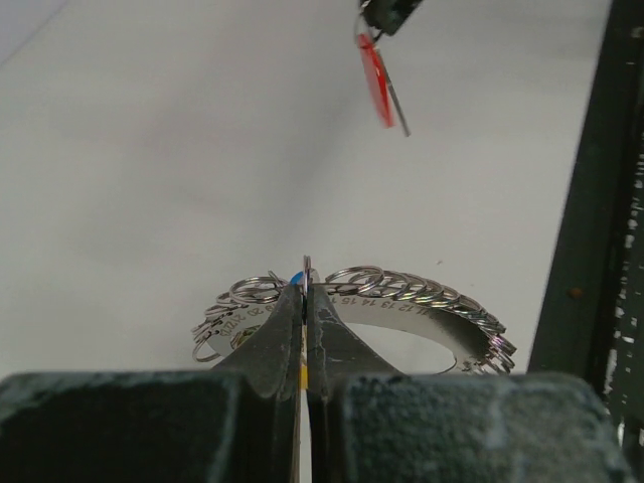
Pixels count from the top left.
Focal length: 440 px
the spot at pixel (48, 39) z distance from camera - 23.3 inches
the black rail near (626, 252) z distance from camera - 11.1 inches
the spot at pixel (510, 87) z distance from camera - 15.0 inches
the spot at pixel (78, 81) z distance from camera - 20.5 inches
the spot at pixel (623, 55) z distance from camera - 15.0 inches
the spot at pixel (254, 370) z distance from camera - 3.0 inches
